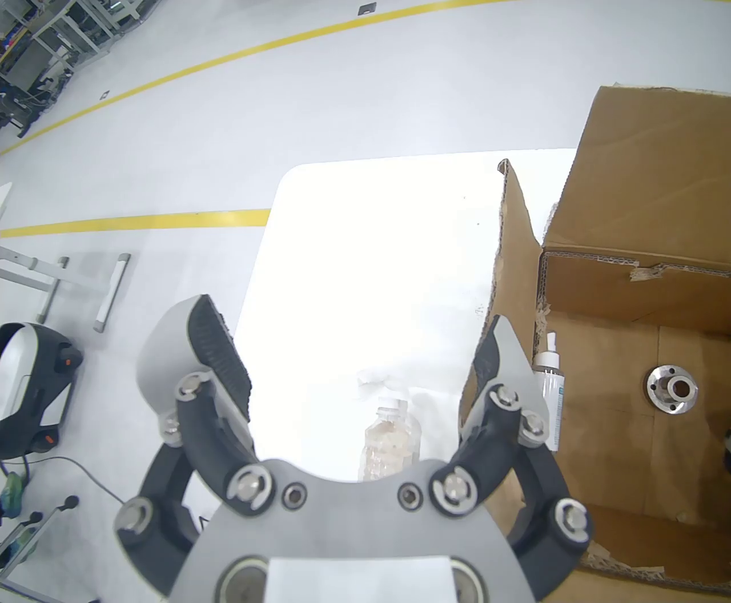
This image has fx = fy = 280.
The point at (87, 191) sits 6.3 feet from the camera.
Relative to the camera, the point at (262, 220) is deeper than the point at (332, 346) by 3.0 feet.
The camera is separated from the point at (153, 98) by 6.8 feet.
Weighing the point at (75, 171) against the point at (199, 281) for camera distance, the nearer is the point at (199, 281).
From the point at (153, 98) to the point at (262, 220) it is 6.1 feet.
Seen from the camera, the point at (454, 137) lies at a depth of 3.9 feet.
